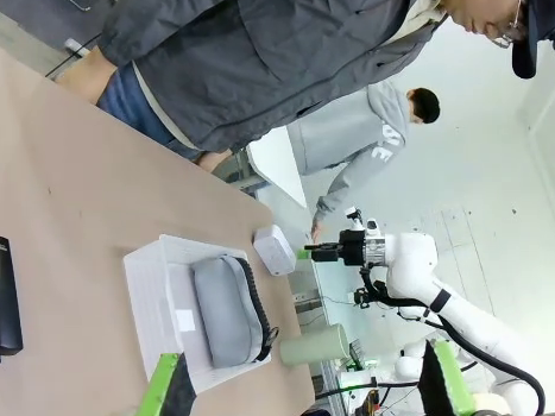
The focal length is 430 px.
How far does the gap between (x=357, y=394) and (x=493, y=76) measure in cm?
246.4

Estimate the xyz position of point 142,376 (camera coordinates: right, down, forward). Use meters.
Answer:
(-0.183, 0.225, 0.531)

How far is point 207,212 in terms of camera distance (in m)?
0.897

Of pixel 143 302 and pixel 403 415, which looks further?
pixel 403 415

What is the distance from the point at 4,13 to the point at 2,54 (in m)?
1.393

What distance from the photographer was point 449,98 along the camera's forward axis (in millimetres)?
3162

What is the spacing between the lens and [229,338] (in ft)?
2.230

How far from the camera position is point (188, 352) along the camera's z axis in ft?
2.112

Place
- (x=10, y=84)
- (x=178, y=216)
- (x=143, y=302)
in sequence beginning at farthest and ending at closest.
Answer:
1. (x=178, y=216)
2. (x=143, y=302)
3. (x=10, y=84)

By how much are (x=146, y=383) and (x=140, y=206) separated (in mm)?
278

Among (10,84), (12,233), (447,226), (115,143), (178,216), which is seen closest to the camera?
(12,233)

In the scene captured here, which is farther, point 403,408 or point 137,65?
point 403,408

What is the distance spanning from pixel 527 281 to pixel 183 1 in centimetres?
353.9

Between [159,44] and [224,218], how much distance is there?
42.2 cm

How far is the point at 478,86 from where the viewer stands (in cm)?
300.2

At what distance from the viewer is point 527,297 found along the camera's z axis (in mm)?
3137

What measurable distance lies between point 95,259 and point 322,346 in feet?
2.064

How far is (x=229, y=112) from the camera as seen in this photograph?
783 millimetres

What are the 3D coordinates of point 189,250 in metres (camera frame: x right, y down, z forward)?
(-0.140, 0.067, 0.675)

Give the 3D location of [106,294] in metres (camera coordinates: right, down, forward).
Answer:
(-0.223, 0.111, 0.524)

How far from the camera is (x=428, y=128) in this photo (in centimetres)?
376.4

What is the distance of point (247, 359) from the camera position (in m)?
0.683

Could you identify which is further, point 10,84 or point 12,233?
point 10,84
